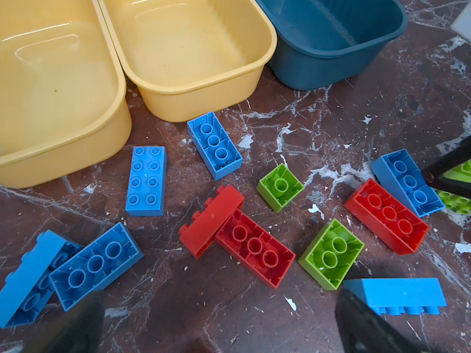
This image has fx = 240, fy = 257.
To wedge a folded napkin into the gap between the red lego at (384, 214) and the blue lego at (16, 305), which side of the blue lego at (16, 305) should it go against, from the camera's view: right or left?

right

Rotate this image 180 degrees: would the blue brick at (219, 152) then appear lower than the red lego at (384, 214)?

yes

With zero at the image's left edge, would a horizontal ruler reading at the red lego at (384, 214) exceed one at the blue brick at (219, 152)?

yes

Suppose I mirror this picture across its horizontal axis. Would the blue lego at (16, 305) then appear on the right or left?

left

